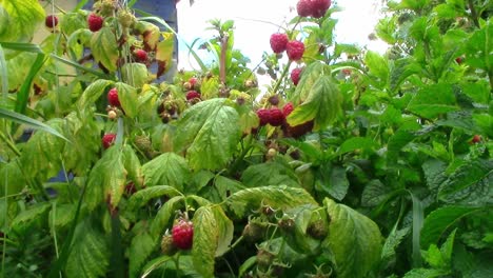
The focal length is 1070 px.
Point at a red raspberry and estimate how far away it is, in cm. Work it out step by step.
Pixel: (183, 234)
Opposite edges: (182, 249), (183, 219)
Apparent size = √((183 - 182)² + (249 - 219)²) = 30 px
Real size ≈ 2.1 cm
Distance from the camera = focal length × real size / apparent size = 1070 × 2.1 / 30 = 74.9 cm
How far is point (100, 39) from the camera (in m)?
0.914
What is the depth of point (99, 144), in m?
0.926
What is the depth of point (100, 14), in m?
0.943
